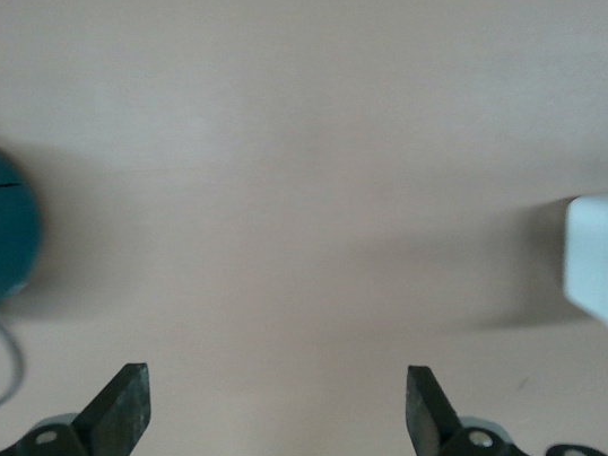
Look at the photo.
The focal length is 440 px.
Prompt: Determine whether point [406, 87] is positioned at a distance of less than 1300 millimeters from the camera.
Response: Yep

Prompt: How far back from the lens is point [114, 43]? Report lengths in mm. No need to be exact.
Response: Somewhere near 543 millimeters.

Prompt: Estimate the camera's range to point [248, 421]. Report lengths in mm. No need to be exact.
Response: Depth: 638 millimeters.

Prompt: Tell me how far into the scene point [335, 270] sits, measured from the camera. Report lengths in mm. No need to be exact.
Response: Around 593 millimeters.

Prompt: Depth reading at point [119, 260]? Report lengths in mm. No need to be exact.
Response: About 596 millimeters.

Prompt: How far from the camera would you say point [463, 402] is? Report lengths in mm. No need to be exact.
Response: The camera is 625 millimeters from point [463, 402].

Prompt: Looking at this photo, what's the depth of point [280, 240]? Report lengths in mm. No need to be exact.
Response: Around 587 millimeters.

